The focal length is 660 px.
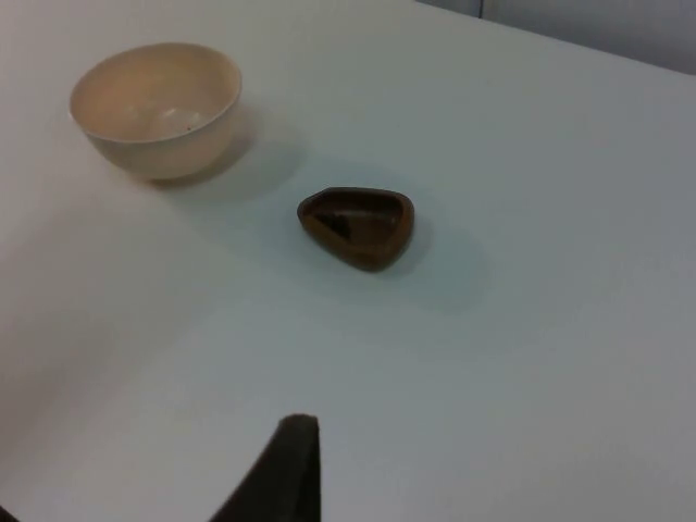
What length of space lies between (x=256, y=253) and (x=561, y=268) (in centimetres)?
23.8

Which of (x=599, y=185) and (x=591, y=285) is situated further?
(x=599, y=185)

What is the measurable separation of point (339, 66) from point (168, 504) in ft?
1.576

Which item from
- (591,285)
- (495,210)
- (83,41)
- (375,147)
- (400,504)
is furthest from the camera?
(83,41)

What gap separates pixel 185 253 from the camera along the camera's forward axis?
53.5 centimetres

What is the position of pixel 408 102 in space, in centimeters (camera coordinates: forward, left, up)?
(65.6, -6.1, 17.5)

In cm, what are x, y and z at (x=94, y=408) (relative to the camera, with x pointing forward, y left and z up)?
(44.5, 16.8, -8.6)

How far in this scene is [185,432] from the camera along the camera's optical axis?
1.412ft

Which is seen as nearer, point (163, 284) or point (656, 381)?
point (656, 381)

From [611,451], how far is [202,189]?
0.385 meters

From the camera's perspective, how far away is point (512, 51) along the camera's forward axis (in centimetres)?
70.8

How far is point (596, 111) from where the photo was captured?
2.078ft

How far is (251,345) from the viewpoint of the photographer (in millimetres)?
473

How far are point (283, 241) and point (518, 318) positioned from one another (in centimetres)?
19.4

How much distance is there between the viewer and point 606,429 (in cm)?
42.0

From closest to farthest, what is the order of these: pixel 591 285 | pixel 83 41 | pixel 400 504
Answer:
pixel 400 504
pixel 591 285
pixel 83 41

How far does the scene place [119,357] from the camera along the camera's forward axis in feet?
1.546

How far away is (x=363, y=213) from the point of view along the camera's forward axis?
1.774 feet

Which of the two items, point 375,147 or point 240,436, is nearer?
point 240,436

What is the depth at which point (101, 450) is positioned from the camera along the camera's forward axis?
42.5 cm

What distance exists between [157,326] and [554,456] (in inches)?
11.29

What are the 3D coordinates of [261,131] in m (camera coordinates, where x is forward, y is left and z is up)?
(0.636, 0.082, 0.143)

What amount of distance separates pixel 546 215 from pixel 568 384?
161 millimetres
